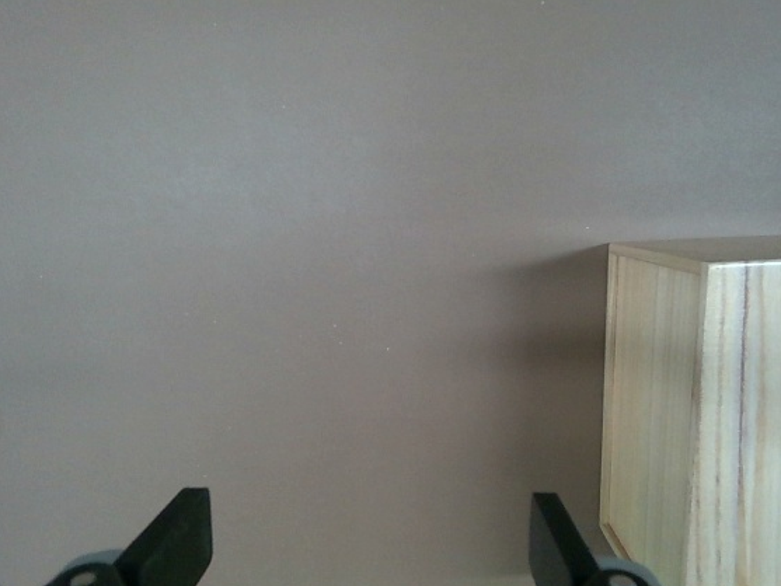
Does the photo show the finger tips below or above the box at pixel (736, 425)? below
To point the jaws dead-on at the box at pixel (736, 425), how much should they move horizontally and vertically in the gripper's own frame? right 0.263 m, down 0.041 m
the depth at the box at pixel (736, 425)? 0.412 m
